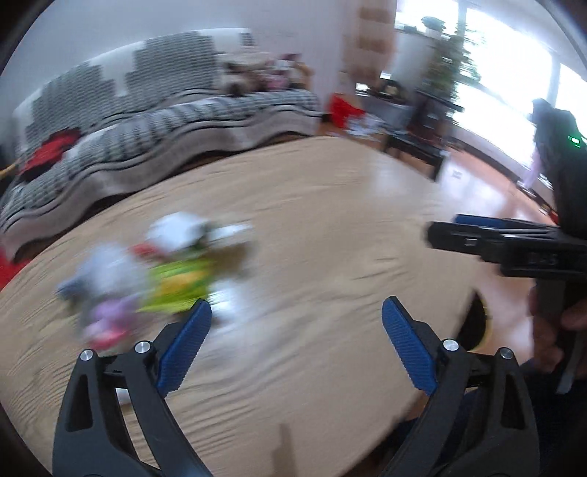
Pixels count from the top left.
- Euclidean distance the surface at <425, 77> to the surface at <204, 162> (cm): 237
- distance from camera to the surface at <276, 51> (cm): 129
- front-most of the surface at <439, 189>, the surface at <267, 91>: surface at <439, 189>
- the surface at <356, 58> or the surface at <204, 162> nearer camera: surface at <204, 162>
- depth at the surface at <425, 77> (cm): 162
- measured distance the surface at <439, 189> to the surface at <469, 297> (cm): 30
- the surface at <469, 297> distance to camera (cm): 25
